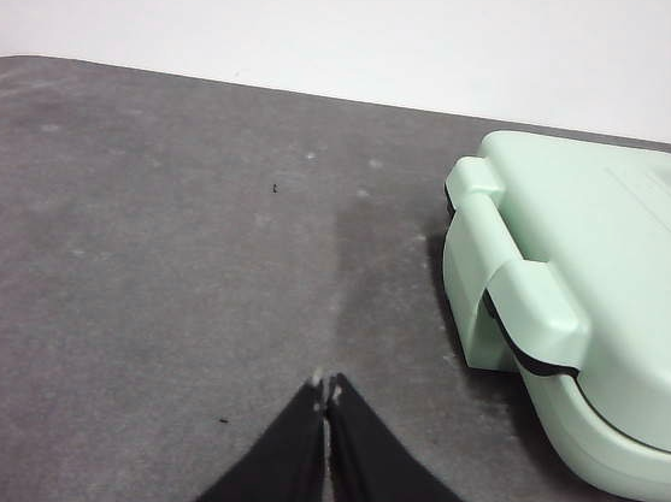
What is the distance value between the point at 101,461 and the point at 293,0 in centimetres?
55.7

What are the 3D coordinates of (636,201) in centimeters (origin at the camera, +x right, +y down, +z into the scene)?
(16.9, -2.8, 31.3)

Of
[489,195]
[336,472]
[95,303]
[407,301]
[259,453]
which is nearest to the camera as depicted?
[259,453]

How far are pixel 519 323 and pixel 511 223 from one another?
86 millimetres

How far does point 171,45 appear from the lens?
655 mm

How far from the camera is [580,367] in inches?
8.87

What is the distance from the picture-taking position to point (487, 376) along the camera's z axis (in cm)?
30.2

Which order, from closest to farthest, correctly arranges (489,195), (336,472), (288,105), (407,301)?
1. (336,472)
2. (489,195)
3. (407,301)
4. (288,105)

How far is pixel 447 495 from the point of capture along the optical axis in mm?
75

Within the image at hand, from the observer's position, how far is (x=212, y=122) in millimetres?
559

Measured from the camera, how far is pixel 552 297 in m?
0.237

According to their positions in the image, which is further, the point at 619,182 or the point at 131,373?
the point at 619,182

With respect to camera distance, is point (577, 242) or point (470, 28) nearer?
point (577, 242)

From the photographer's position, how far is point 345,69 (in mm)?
678

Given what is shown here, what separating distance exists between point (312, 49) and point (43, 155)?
0.347 meters

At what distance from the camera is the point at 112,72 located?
64.9 centimetres

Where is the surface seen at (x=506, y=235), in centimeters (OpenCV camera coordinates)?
(9.0, -0.8, 28.9)

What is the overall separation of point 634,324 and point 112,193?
1.140 ft

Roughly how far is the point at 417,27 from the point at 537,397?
521 millimetres

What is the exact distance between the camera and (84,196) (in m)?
0.397

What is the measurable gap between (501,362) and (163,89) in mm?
497

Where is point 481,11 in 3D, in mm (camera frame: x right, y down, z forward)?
(169, -279, 648)

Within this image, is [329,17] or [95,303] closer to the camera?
[95,303]
